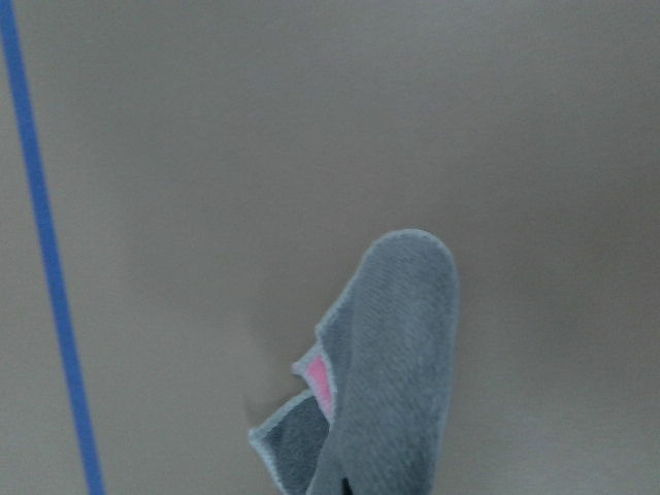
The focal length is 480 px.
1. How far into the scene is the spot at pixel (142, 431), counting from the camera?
roughly 25.3 cm
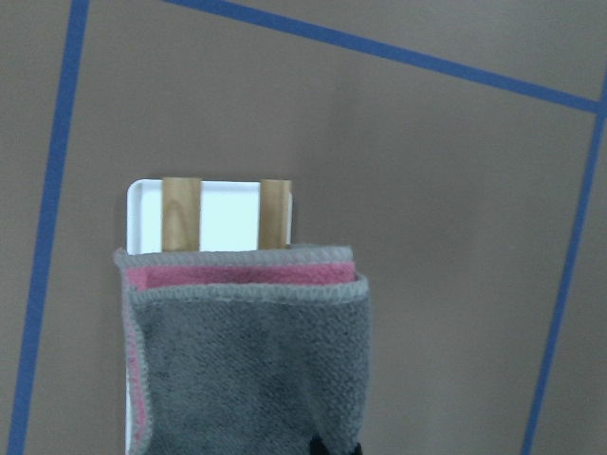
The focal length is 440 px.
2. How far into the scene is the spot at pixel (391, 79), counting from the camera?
roughly 32.1 cm
